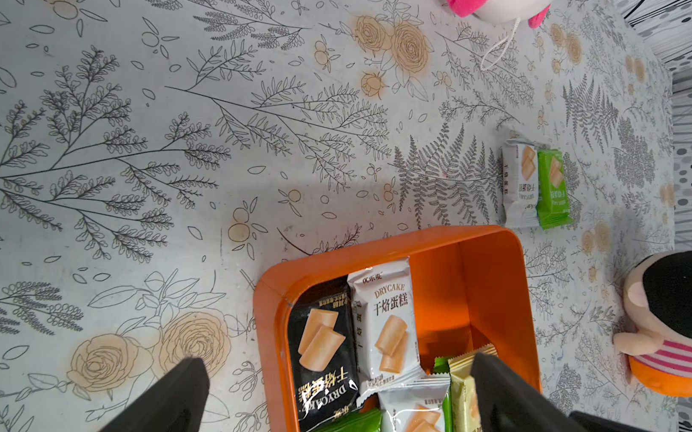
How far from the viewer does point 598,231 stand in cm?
40.0

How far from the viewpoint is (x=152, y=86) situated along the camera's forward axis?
15.4 cm

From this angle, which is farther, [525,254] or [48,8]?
[525,254]

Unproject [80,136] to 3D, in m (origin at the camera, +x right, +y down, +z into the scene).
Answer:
(-0.134, -0.037, 0.138)

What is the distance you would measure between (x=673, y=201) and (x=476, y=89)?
21.12 inches

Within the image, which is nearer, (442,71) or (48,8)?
(48,8)

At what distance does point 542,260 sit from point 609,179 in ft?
0.65

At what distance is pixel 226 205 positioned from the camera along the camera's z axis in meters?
0.17

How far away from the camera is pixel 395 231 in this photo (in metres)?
0.23

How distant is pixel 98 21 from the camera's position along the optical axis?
0.465 ft

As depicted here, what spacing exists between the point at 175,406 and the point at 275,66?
181 millimetres

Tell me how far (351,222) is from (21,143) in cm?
18.3

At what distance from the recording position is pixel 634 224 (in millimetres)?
458

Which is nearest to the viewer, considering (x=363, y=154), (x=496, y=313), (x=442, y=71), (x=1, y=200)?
(x=1, y=200)

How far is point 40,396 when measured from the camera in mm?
130

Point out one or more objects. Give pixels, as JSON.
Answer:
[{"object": "black-haired doll", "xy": [676, 324]}]

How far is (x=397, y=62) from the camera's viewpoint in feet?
0.79

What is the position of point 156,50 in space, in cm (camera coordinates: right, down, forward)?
(-10.7, -8.7, 15.5)
